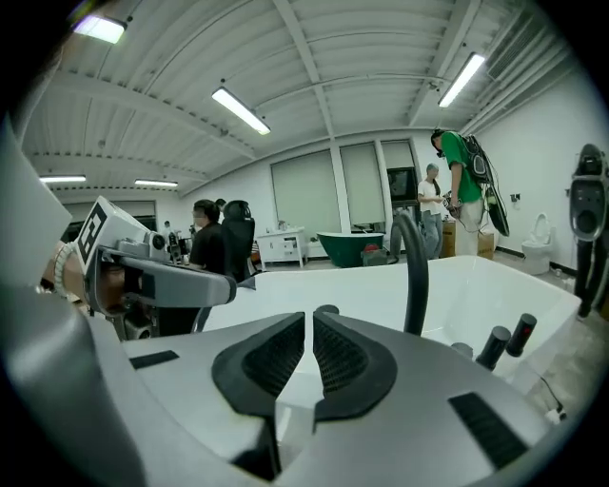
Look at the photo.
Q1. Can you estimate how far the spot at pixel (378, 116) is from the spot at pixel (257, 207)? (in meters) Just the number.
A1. 3.59

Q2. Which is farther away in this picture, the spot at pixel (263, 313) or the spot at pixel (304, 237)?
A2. spot at pixel (304, 237)

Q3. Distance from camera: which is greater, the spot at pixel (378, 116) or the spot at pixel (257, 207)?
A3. spot at pixel (257, 207)

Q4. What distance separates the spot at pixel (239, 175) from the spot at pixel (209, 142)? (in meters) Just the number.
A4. 1.37

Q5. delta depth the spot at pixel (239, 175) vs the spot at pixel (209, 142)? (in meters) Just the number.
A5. 1.34

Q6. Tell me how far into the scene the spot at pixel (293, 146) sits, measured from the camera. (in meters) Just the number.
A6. 2.96

